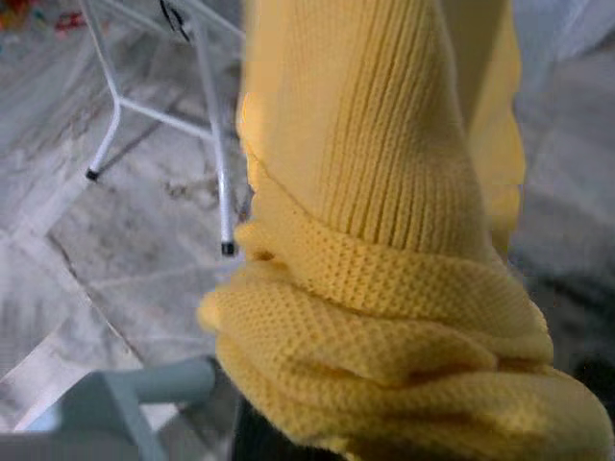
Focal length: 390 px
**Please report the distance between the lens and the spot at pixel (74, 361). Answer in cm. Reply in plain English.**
The spot at pixel (74, 361) has a depth from the camera of 85.6 centimetres.

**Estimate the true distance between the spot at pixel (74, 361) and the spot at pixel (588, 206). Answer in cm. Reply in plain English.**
The spot at pixel (74, 361) and the spot at pixel (588, 206) are 110.4 centimetres apart.

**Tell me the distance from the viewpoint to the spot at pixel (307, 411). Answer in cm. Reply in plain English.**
The estimated depth of the spot at pixel (307, 411) from the camera is 6.4 centimetres.

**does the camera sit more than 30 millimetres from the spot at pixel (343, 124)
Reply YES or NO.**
YES

